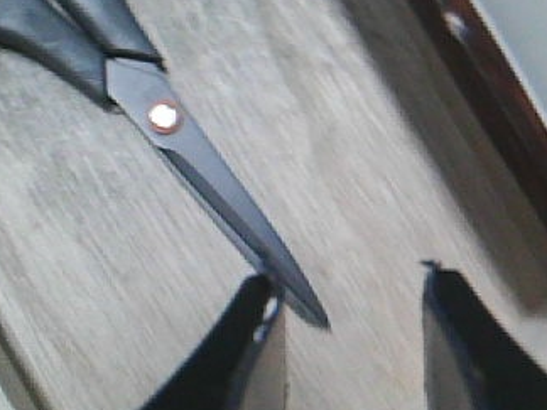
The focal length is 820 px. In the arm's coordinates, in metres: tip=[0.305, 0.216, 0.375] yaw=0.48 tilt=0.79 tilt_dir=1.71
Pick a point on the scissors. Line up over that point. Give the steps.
Scissors: at (95, 44)
Going straight down, the gripper lands at: (370, 331)
Offset right in the image: about -0.043 m
Offset up in the image: about 0.098 m
Image right, in the arm's axes = (cos(yaw), sin(yaw)) = (cos(0.48), sin(0.48)) = (0.887, 0.462)
Image up, in the arm's axes = (-sin(yaw), cos(yaw)) = (-0.462, 0.887)
Move = offset right * image right + offset up * image up = -0.043 * (0.887, 0.462) + 0.098 * (-0.462, 0.887) = (-0.083, 0.067) m
New position = tip + move = (0.305, 0.216) + (-0.083, 0.067) = (0.222, 0.283) m
Distance to move = sqrt((-0.083)^2 + 0.067^2) = 0.107 m
Lined up before the move (within 0.02 m)? 0.107 >= 0.02, so no
